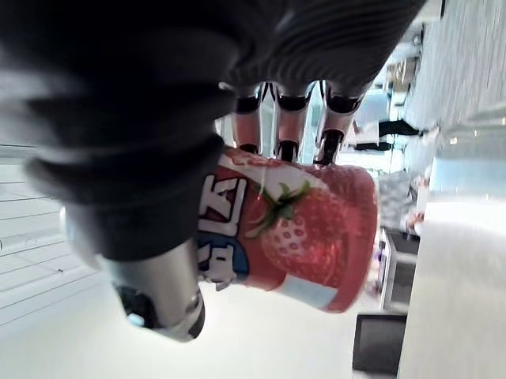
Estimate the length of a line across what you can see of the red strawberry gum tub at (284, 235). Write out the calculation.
True span ~ 5.1 cm
Edges: (276, 289), (296, 164)
Span in pixels = sqrt((296 - 276)**2 + (289 - 164)**2) = 127 px
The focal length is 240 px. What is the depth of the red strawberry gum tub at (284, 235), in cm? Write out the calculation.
Distance = focal length * true span / span in pixels = 240 * 5.1 / 127 = 9.6 cm
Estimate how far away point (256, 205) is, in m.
0.093
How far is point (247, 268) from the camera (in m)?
0.092
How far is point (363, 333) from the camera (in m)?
1.230
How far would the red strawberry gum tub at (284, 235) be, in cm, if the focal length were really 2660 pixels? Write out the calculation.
Distance = focal length * true span / span in pixels = 2660 * 5.1 / 127 = 106.8 cm
